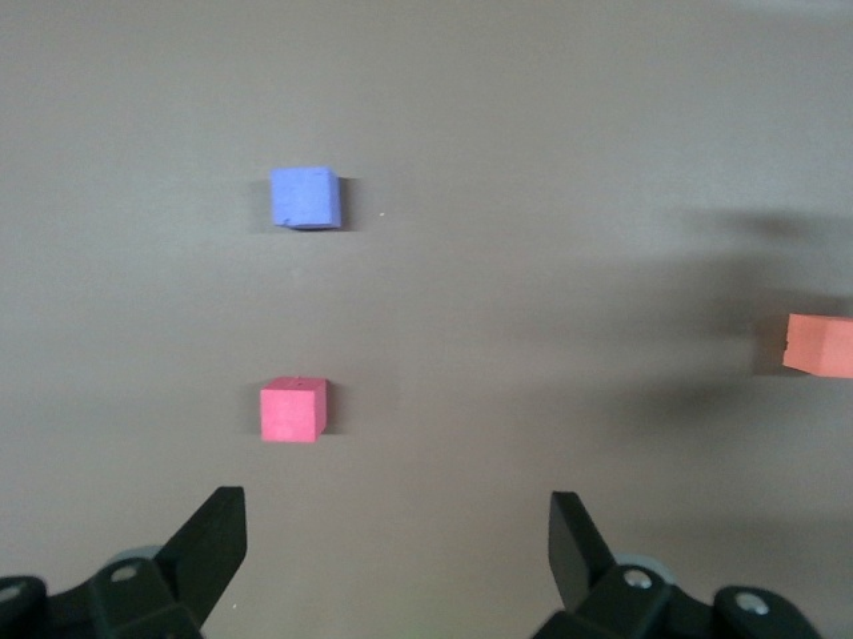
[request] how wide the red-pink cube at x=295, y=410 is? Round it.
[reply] 8 centimeters
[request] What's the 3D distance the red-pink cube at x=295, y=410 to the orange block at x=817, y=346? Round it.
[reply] 58 centimeters
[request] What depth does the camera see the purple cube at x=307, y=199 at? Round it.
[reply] 54 centimeters
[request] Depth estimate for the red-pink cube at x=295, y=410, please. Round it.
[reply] 57 centimeters
